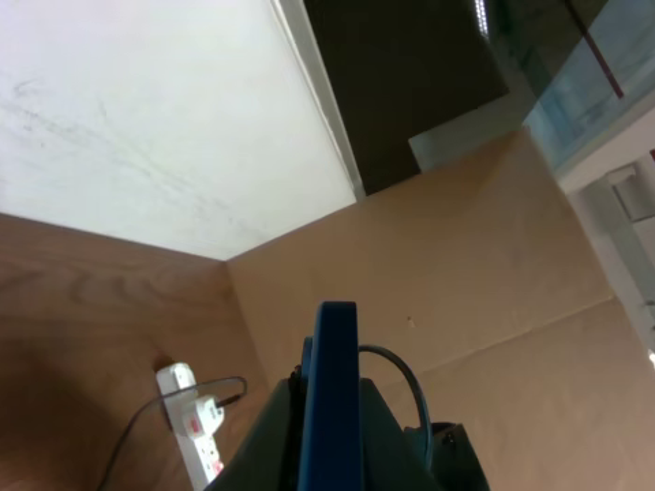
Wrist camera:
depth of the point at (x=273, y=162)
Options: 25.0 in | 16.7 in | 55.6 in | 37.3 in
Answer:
25.0 in
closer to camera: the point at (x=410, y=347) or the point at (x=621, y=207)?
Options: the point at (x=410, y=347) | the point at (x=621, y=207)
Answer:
the point at (x=410, y=347)
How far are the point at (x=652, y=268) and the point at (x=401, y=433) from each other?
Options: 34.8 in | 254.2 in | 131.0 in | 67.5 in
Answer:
131.0 in
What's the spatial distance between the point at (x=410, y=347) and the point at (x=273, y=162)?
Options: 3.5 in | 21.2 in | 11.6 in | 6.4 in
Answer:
21.2 in
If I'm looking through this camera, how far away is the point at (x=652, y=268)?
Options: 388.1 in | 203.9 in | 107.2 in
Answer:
107.2 in
